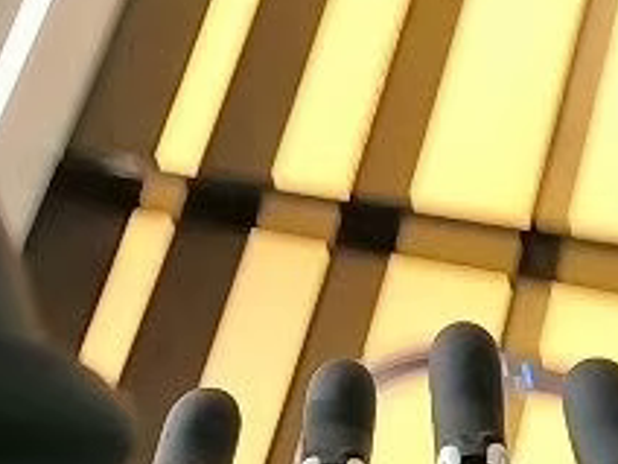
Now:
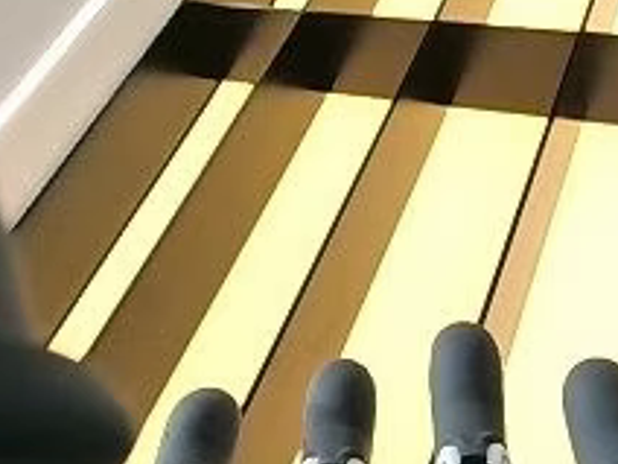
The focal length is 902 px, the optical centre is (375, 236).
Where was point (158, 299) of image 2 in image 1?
out of view
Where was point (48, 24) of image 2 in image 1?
out of view
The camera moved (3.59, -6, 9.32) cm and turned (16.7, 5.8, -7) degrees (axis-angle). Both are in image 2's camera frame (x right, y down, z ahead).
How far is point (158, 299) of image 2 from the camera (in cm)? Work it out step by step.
Same point in image 1: out of view, so can't triangulate
Depth ≈ 87.9 cm
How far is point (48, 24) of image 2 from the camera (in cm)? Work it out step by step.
Same point in image 1: out of view, so can't triangulate
Depth ≈ 89.0 cm
